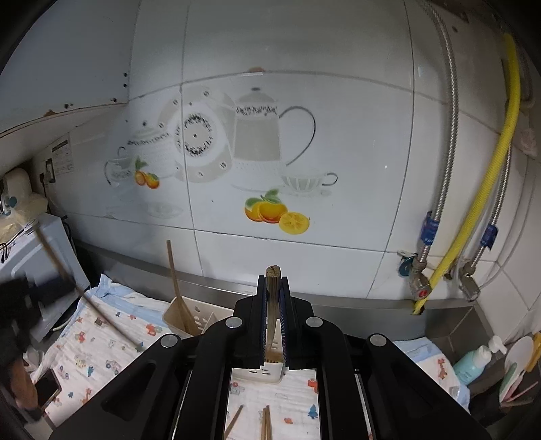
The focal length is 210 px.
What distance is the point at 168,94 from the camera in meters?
0.246

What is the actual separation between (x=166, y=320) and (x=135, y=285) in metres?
0.262

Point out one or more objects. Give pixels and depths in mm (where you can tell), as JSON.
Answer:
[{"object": "tiled wall", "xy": [338, 169], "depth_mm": 260}, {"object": "printed cloth", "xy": [101, 352]}, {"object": "cream utensil holder", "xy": [189, 313], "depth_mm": 324}]

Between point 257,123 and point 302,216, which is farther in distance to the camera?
point 302,216

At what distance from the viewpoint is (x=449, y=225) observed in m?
0.249

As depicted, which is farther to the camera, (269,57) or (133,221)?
(133,221)

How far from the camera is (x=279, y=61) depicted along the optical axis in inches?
7.98

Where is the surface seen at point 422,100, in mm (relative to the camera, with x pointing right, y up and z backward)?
(206, 176, -182)

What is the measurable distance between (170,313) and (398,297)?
1.381 feet

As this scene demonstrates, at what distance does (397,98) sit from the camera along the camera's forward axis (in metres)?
0.193

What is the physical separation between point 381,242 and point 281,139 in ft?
0.713

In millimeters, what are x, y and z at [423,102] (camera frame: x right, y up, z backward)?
(208, 172, -183)

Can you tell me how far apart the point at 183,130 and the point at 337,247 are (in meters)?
0.303

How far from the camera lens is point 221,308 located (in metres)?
0.309

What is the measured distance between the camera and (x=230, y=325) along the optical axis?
0.076 metres

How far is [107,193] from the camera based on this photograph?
36.5 cm

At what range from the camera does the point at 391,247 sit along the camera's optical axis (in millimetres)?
297
